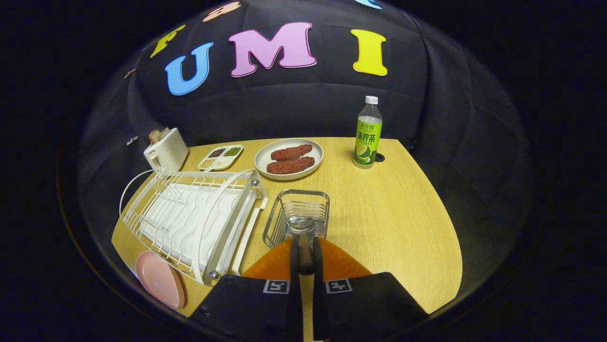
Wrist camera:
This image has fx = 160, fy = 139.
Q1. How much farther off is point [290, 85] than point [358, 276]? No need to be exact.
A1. 420 mm behind.

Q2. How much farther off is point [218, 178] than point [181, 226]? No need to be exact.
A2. 137 mm behind.

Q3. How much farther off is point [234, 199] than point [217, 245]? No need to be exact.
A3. 148 mm behind.

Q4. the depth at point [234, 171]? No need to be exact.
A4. Estimated at 430 mm.

